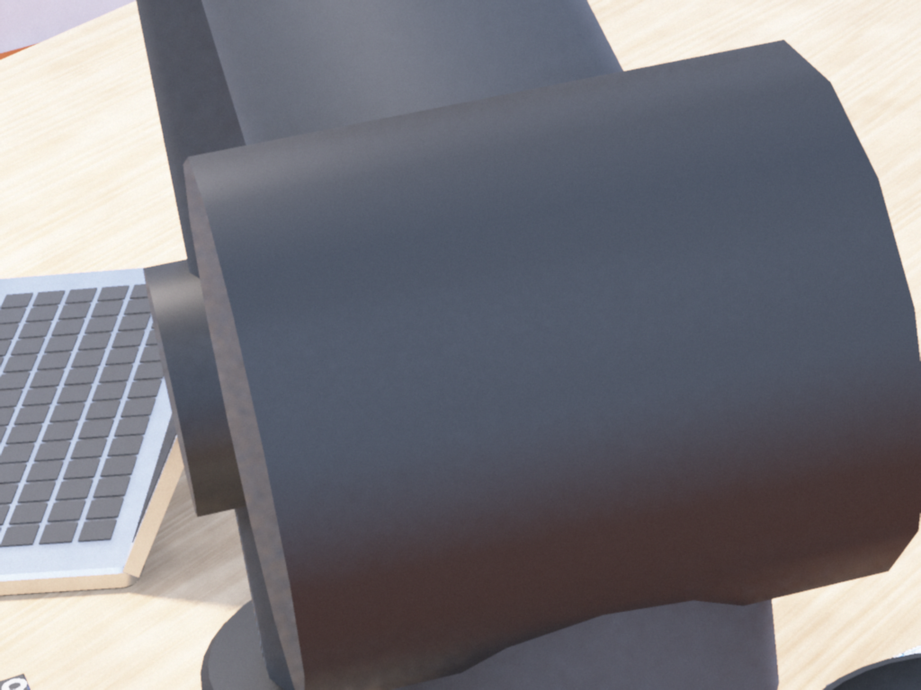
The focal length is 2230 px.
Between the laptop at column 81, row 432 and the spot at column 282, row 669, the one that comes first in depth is the spot at column 282, row 669.
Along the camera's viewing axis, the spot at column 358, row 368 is 34.7 cm out.
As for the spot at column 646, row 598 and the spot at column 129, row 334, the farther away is the spot at column 129, row 334.
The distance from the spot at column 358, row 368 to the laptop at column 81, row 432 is 82.5 cm.
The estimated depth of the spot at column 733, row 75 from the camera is 38.2 cm.
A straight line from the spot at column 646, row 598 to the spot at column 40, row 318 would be 93.6 cm long.
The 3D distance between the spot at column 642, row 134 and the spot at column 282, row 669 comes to 56.8 cm.
